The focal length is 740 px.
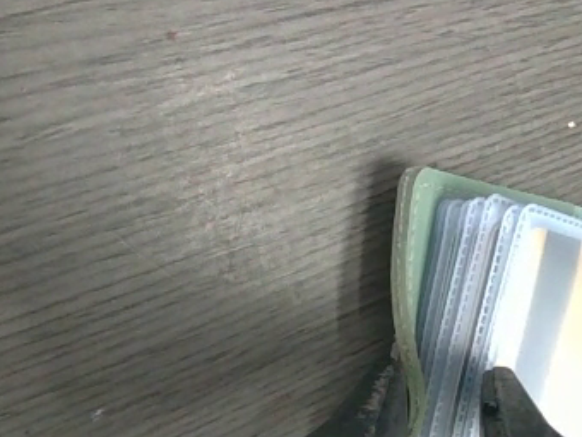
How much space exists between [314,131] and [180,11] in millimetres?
30

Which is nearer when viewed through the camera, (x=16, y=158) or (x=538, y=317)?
(x=16, y=158)

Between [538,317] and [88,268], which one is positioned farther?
[538,317]

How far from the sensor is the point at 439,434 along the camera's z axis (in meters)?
0.145

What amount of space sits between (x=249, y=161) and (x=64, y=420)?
53mm

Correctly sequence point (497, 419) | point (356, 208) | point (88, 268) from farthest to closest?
point (356, 208)
point (88, 268)
point (497, 419)

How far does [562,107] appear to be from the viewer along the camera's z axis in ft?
0.559

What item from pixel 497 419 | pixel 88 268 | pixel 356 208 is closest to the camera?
pixel 497 419

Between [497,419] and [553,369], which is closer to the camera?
[497,419]

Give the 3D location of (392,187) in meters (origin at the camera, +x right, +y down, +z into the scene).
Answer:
(0.021, -0.006, 0.152)

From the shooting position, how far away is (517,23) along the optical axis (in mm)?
161

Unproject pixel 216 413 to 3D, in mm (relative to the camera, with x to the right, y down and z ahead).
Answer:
(-13, 37, 141)

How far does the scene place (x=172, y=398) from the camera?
0.137 m

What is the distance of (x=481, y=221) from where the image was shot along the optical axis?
0.145 meters

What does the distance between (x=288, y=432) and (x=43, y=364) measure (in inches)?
1.90

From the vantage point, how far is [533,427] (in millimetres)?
98

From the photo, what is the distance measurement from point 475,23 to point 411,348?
7.0cm

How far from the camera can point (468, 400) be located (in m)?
0.146

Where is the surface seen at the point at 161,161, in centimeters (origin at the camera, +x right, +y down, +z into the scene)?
(-2.0, -0.9, 13.1)

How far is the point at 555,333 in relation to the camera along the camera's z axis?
15.4 centimetres

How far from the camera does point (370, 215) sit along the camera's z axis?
0.150 meters

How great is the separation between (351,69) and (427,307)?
0.160 ft
